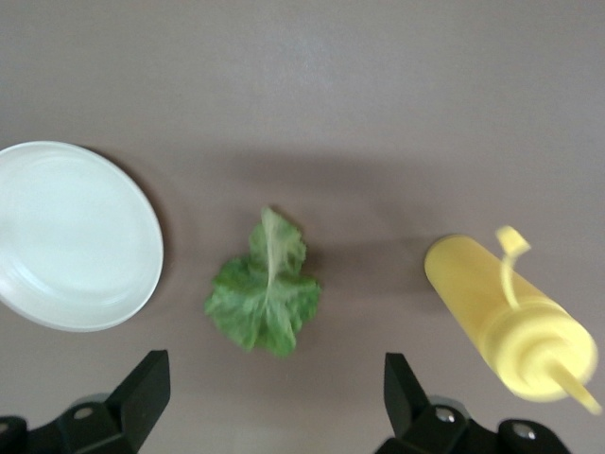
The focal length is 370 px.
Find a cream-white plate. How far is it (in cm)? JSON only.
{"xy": [82, 246], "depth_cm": 38.6}
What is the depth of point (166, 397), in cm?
14.6
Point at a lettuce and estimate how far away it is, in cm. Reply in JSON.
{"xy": [261, 302], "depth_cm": 38.6}
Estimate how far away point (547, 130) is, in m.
0.35
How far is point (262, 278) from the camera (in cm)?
38.4
